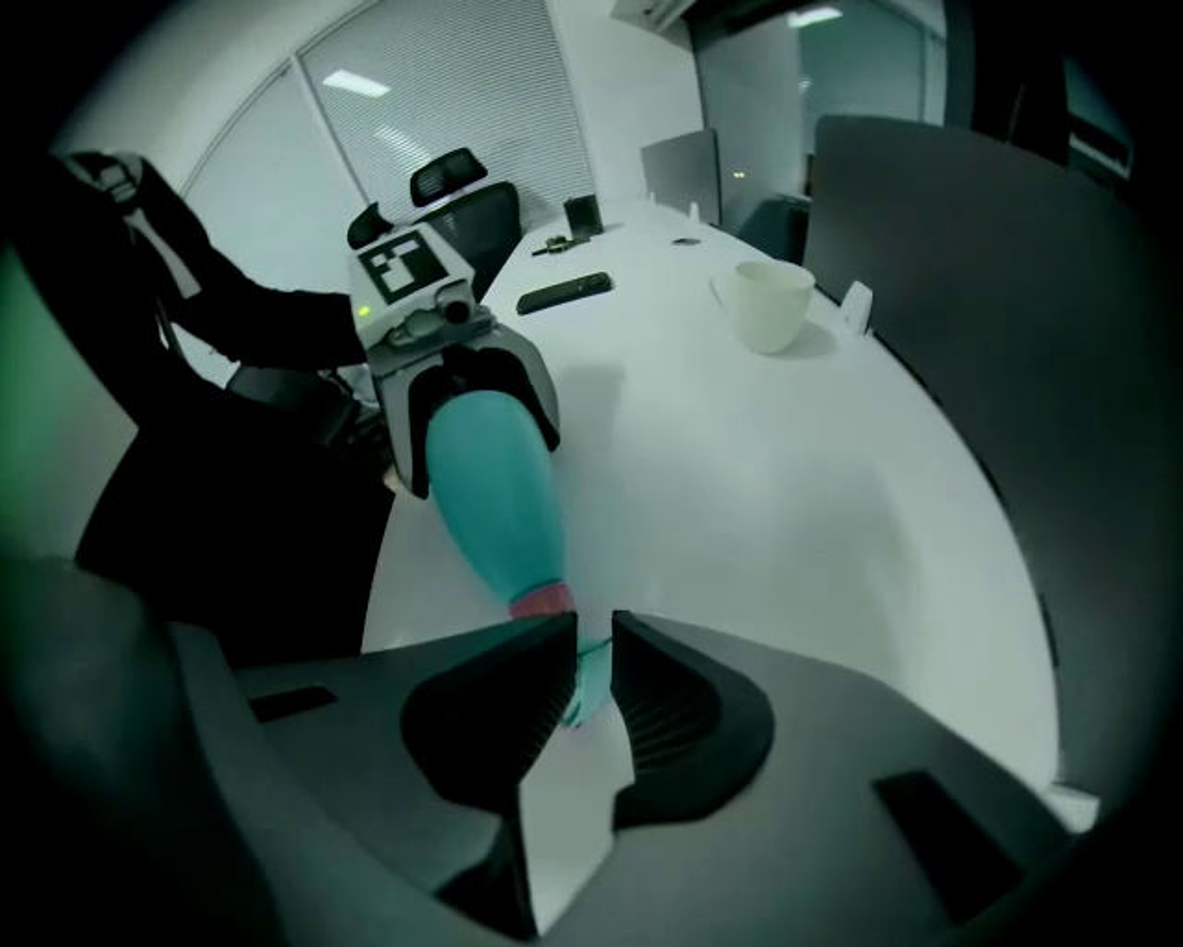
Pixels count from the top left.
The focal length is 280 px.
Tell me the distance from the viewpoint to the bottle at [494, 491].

I'd say 6.1 inches.

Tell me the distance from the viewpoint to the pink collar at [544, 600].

I'd say 5.9 inches.

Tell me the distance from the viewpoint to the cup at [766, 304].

I'd say 8.4 inches.

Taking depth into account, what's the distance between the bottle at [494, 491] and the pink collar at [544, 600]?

It comes to 2.7 inches.

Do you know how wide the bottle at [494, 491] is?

That'd be about 3.0 inches.

